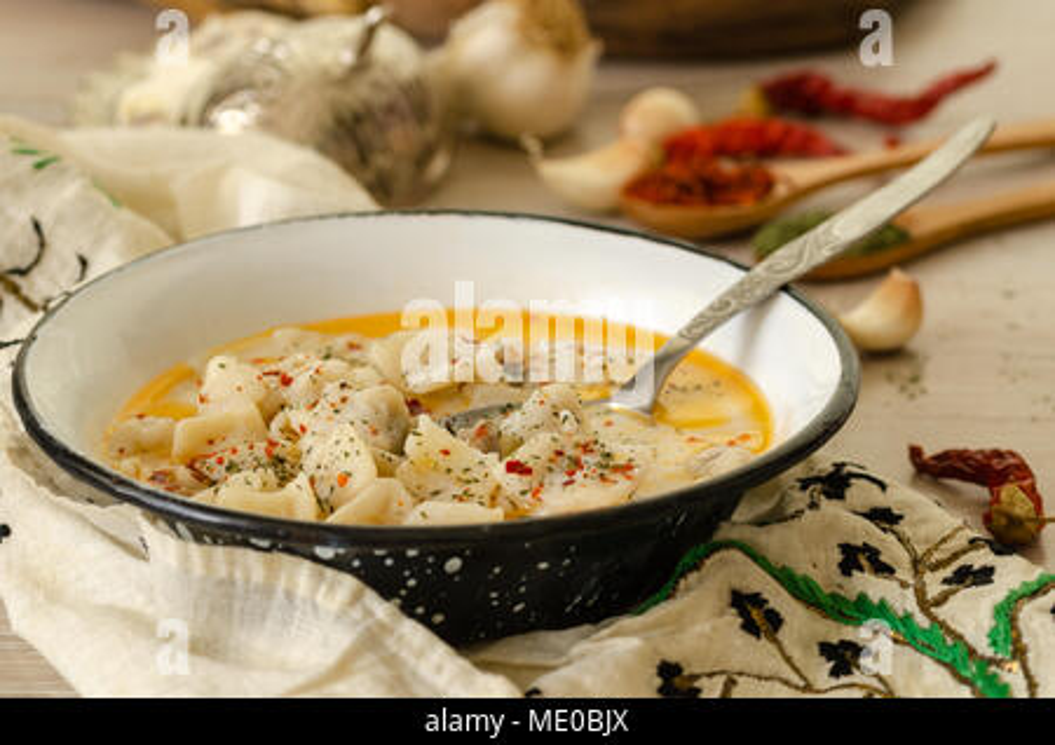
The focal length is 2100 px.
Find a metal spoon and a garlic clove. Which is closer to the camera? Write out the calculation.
Metal spoon: pixel (781, 272), depth ≈ 47.4 cm
Garlic clove: pixel (596, 172), depth ≈ 67.0 cm
Depths: 47.4 < 67.0
Answer: metal spoon
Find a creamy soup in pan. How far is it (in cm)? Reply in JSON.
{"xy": [399, 441], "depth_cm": 44.0}
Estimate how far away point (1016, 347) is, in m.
0.565
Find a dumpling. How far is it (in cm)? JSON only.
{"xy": [425, 359], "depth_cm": 47.8}
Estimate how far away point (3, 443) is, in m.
0.453
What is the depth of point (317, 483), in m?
0.416
